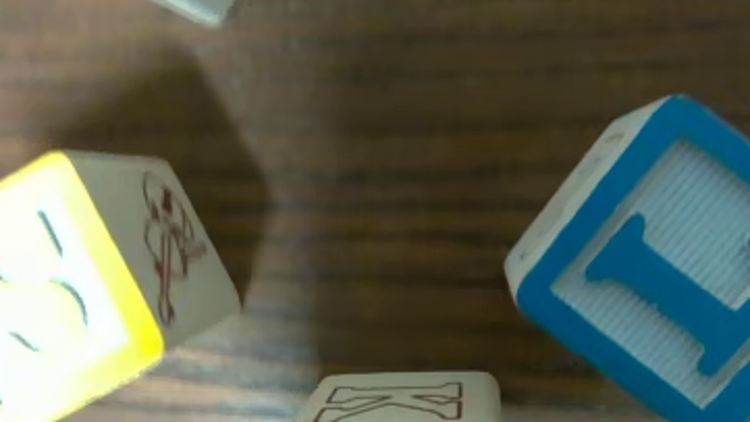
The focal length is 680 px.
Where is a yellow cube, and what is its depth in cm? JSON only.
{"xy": [67, 277], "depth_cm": 8.7}
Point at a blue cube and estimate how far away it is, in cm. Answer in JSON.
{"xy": [690, 265], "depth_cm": 7.6}
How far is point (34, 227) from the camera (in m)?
0.087
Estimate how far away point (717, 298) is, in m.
0.076
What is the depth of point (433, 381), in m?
0.104
